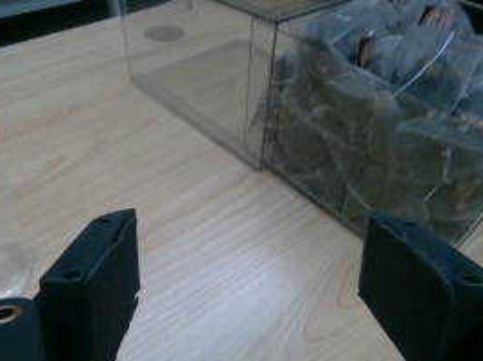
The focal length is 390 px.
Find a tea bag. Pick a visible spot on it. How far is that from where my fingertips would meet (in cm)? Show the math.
Where the fingertips would meet: pixel (245, 241), depth: about 11.4 cm
Tea bag: pixel (440, 153), depth: about 18.1 cm
Ahead = object depth - fingertip depth = 18.1 - 11.4 = 6.7 cm
Right of the fingertips: about 9.7 cm
Down from the fingertips: about -3.7 cm
Straight-line distance = sqrt(ahead^2 + right^2 + down^2) = sqrt(6.7^2 + 9.7^2 + (-3.7)^2) = 12.4 cm
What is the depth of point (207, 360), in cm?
19.4
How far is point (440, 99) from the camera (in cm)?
19.6
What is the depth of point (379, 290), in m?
0.091
